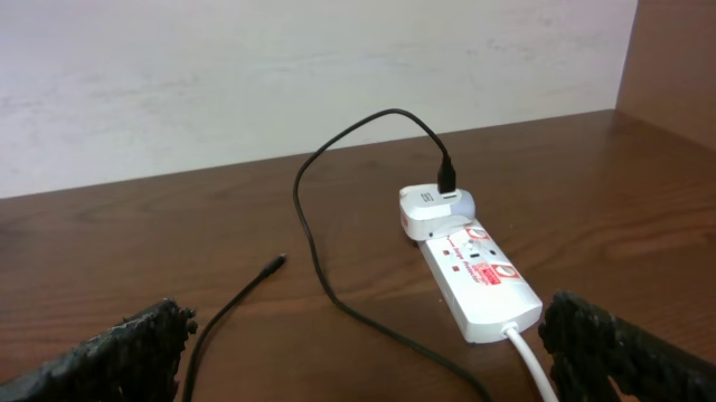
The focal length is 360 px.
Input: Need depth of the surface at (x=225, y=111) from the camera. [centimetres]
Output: 56.4 centimetres, roughly.
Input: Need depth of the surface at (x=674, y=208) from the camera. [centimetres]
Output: 40.0 centimetres, roughly.
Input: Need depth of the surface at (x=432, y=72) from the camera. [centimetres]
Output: 58.3 centimetres, roughly.
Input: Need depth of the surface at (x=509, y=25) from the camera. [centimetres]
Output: 56.4 centimetres, roughly.
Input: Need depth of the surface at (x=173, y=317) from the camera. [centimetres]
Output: 9.0 centimetres, roughly.
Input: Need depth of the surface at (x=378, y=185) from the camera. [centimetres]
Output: 50.7 centimetres, roughly.
